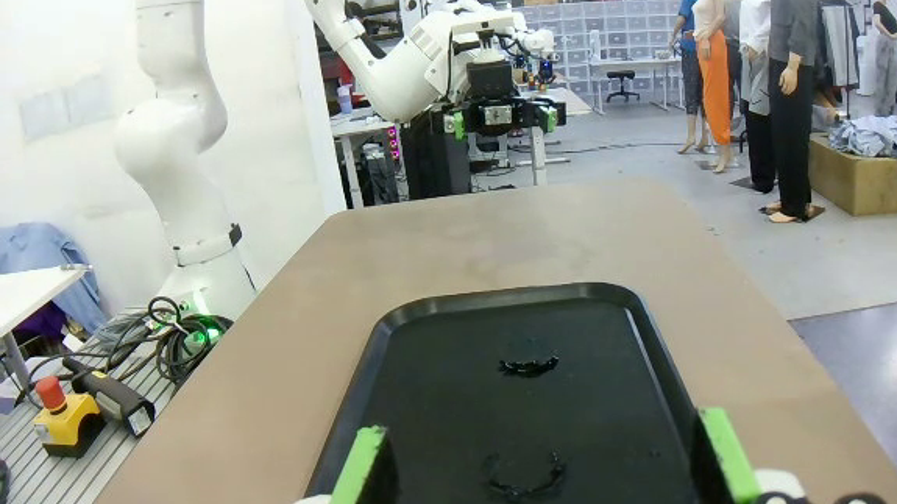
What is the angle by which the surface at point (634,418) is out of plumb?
89 degrees
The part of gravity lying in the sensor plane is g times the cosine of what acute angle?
22 degrees
